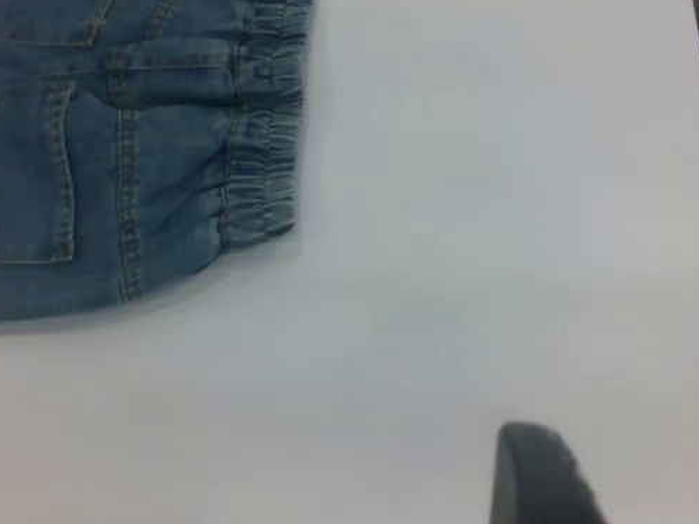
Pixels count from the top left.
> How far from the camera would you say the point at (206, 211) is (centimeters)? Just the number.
46.2
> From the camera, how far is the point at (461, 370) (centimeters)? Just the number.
45.1
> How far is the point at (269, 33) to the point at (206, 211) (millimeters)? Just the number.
141
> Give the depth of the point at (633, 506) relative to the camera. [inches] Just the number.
16.4
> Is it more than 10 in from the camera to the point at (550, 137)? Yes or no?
yes
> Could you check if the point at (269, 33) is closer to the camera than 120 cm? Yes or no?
yes
